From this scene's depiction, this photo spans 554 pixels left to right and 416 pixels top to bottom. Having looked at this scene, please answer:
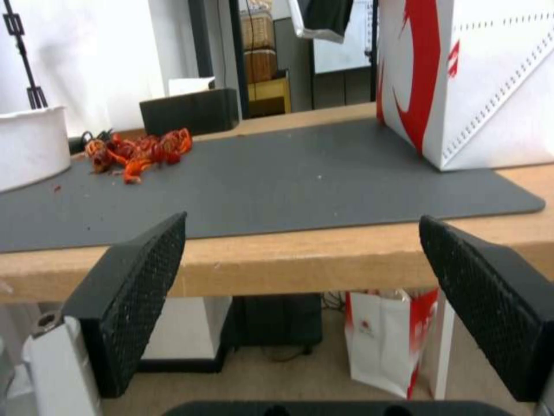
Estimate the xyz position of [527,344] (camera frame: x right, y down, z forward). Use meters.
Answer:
(0.063, 0.025, 0.070)

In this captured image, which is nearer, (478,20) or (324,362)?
(478,20)

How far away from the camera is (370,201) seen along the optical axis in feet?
0.795

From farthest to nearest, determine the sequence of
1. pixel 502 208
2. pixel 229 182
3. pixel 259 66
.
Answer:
pixel 259 66
pixel 229 182
pixel 502 208

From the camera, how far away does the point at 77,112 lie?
895 millimetres

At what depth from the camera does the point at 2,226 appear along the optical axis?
0.320 m

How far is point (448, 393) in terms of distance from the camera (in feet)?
3.053

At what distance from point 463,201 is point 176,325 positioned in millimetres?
1094

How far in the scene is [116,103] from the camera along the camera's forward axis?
0.848 m

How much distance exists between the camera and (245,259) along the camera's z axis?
197 mm

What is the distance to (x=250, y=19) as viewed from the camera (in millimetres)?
2208

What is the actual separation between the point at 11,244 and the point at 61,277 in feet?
0.343

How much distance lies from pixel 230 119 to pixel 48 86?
0.648m

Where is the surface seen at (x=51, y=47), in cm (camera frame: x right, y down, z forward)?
(-69.2, -37.2, 84.6)

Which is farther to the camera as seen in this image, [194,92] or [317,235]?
[194,92]

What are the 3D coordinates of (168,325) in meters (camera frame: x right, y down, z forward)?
(-0.436, 0.344, 1.107)

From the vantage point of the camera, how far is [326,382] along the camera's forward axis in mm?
1039

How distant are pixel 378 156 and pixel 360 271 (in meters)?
0.192

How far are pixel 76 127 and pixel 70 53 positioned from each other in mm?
171

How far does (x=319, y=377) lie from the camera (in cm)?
105.9

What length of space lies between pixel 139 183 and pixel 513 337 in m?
0.415

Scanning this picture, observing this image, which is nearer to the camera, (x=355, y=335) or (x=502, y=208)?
(x=502, y=208)

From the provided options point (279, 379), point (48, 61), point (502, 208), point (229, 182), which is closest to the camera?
point (502, 208)
